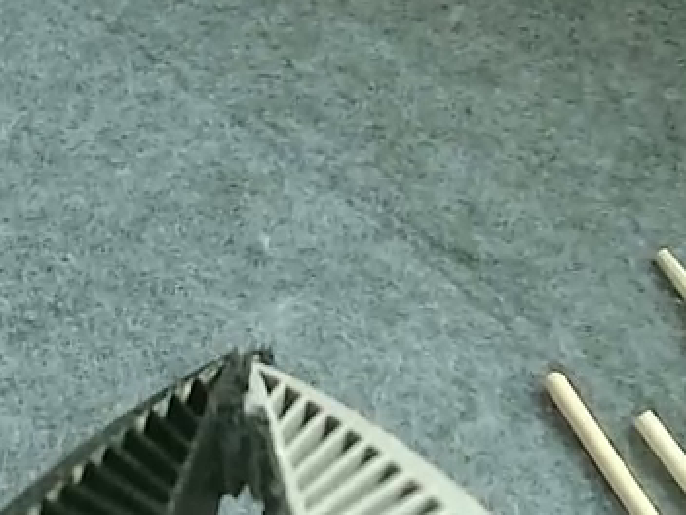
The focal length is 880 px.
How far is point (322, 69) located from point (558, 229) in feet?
0.293

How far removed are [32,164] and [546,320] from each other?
155 millimetres

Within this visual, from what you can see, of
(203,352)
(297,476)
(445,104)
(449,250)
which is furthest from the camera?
(445,104)

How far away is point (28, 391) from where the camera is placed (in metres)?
0.223

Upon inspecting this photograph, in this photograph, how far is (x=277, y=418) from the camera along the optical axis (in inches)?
4.78

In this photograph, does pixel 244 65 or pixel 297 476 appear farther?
pixel 244 65

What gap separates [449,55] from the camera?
29.1 cm

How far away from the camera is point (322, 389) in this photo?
0.755ft

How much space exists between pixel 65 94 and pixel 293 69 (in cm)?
7.3

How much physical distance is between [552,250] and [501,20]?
0.088 meters

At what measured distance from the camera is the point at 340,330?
239 millimetres

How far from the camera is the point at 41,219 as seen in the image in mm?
248

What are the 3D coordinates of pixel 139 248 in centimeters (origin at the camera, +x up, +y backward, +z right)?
(0.2, -24.6, -5.8)

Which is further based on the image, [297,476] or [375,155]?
[375,155]

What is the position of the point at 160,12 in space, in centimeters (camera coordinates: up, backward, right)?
(8.2, -29.0, -6.1)

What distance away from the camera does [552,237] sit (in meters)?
0.259

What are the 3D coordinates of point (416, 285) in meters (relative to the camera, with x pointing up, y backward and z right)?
(-0.008, -0.248, 0.020)

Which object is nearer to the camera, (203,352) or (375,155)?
(203,352)

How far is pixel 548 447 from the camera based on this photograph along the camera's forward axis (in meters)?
0.229

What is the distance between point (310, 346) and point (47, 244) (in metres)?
0.080

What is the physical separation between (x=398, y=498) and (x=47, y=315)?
0.159 meters

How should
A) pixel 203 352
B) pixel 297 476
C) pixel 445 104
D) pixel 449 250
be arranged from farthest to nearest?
pixel 445 104, pixel 449 250, pixel 203 352, pixel 297 476

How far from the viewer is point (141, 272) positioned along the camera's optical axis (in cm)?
24.2
